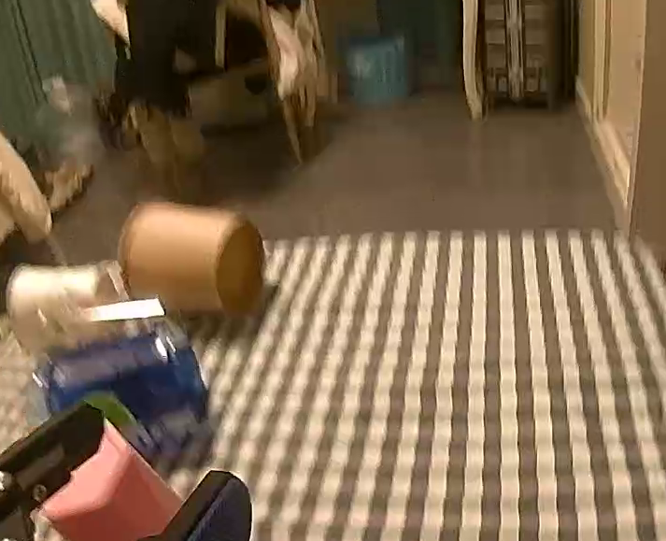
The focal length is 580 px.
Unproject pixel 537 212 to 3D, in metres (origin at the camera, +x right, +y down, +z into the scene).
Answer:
(0.553, -0.165, 1.502)

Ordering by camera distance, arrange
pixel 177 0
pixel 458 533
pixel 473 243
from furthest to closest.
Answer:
pixel 177 0
pixel 473 243
pixel 458 533

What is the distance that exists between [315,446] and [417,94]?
2392 millimetres

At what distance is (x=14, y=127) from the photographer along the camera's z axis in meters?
3.20

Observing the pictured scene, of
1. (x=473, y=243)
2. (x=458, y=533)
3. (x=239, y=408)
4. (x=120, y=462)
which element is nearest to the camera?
(x=120, y=462)

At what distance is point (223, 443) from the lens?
0.34 meters

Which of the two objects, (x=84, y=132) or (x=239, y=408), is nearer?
(x=239, y=408)

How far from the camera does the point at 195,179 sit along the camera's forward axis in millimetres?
2165

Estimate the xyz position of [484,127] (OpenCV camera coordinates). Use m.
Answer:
(0.551, -0.546, 2.073)

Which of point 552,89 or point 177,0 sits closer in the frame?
point 177,0

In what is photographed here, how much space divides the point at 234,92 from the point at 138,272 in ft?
6.89

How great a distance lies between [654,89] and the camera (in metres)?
0.94

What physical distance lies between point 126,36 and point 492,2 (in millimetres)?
1290

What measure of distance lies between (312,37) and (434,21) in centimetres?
68.0

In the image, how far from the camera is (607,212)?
1439mm

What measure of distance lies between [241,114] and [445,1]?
0.99m

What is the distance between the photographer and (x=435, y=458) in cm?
29.2

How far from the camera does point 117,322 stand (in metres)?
0.40

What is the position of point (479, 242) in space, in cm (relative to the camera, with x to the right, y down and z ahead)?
(11.7, -2.3, 45.3)

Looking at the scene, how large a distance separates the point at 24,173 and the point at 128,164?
3.329ft

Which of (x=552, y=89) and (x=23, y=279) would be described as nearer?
(x=23, y=279)

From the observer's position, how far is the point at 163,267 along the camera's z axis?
41.4 cm

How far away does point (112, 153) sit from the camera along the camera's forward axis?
2741mm
